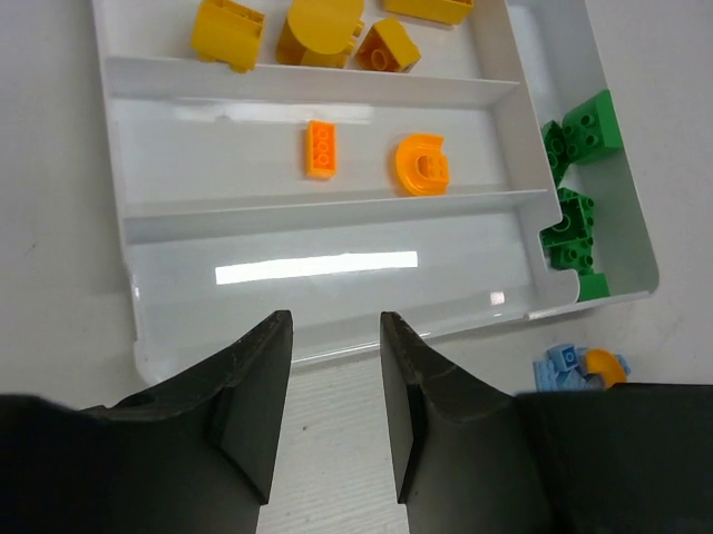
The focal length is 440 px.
Of the two objects the shallow white plastic tray at 231,238 and the curved orange plastic quarter-arch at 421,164, which is at the smaller distance from the gripper's fingertips? shallow white plastic tray
From the camera's view, does the rounded yellow block at 323,28 sit left or right of the gripper? left
